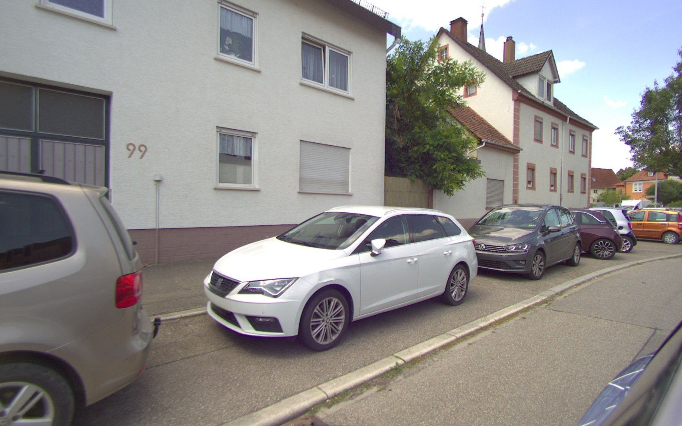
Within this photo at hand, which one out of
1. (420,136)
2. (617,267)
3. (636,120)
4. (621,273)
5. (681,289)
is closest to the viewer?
(681,289)

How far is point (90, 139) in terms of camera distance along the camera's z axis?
6.92 metres

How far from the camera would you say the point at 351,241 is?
13.2 feet

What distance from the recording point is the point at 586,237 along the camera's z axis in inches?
421

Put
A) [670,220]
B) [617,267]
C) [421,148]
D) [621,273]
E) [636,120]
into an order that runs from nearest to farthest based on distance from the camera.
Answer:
[621,273]
[617,267]
[421,148]
[670,220]
[636,120]

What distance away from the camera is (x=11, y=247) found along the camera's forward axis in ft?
7.46

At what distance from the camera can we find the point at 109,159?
711 cm

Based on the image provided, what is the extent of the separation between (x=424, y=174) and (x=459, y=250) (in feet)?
28.6

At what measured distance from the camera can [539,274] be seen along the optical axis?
7.43 meters

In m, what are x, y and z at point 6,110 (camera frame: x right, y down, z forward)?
(-5.75, -1.65, 6.14)

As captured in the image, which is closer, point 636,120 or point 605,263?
point 605,263

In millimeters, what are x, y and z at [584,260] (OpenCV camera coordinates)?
(6882, 1379, 9777)

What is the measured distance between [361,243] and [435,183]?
998cm

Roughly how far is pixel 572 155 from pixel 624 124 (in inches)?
127

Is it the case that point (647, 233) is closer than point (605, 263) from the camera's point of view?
No

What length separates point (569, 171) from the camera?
76.4 ft

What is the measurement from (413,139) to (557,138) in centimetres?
1381

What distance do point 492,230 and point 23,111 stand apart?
9.43 metres

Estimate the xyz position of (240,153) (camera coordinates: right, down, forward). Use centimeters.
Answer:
(-240, -133, 881)

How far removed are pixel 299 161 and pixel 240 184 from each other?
1.87 metres

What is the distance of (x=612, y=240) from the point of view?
10.4 metres

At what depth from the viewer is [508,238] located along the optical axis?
7.32m

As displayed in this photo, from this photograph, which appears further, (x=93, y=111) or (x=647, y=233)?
(x=647, y=233)
